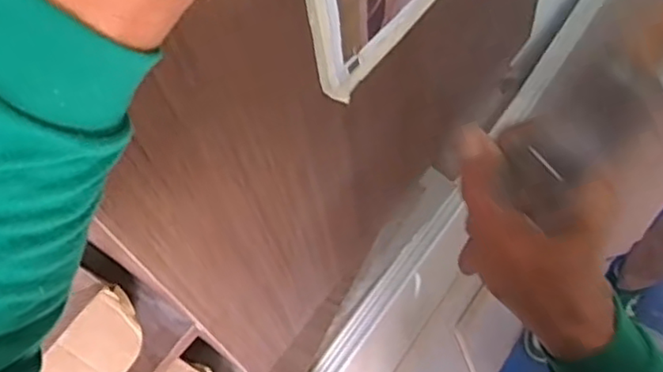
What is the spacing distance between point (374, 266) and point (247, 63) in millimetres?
578

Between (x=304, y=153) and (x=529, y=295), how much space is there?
362mm

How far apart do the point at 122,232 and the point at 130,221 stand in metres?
0.011

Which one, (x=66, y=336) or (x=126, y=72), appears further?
(x=66, y=336)

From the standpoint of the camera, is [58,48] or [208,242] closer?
[58,48]

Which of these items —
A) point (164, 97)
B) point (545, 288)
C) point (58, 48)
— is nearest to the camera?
point (58, 48)

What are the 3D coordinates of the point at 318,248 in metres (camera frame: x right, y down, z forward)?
(-0.017, 0.086, 0.839)

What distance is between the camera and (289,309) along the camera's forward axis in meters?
0.865

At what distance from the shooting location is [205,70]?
478 millimetres

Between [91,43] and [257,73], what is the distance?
1.005 ft

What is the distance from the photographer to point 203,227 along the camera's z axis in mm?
577

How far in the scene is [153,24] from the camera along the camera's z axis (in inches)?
9.18

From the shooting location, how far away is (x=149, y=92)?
0.449m

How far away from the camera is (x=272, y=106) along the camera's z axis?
0.571 m

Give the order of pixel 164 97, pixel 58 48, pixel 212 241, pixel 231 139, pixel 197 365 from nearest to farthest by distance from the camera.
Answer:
pixel 58 48, pixel 164 97, pixel 231 139, pixel 212 241, pixel 197 365

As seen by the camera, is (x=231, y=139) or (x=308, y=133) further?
(x=308, y=133)

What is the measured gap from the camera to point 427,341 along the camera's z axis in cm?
132.8

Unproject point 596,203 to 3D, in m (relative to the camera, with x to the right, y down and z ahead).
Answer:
(0.134, 0.009, 0.304)

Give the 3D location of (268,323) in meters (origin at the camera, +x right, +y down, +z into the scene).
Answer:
(-0.084, 0.187, 0.832)

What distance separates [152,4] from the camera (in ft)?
0.745

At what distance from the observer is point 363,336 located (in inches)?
43.47

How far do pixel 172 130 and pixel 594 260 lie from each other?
0.315 meters

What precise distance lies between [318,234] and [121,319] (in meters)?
0.274
